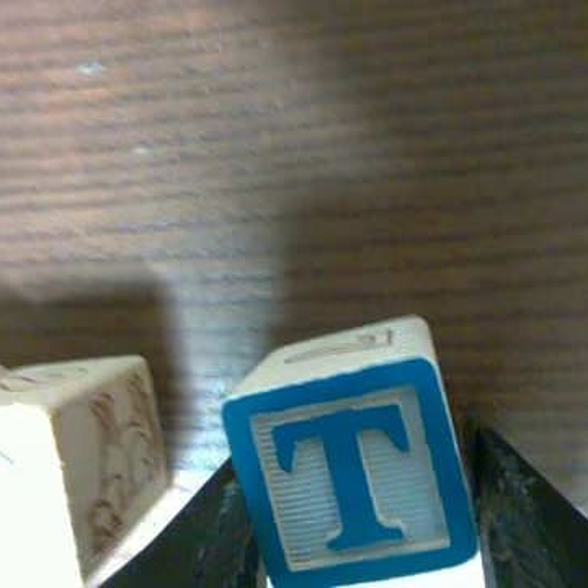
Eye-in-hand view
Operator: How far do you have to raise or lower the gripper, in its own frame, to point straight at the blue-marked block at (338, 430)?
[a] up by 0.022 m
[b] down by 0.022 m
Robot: a
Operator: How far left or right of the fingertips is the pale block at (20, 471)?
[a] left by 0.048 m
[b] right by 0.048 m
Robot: a
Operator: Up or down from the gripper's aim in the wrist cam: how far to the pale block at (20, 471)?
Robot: up by 0.016 m
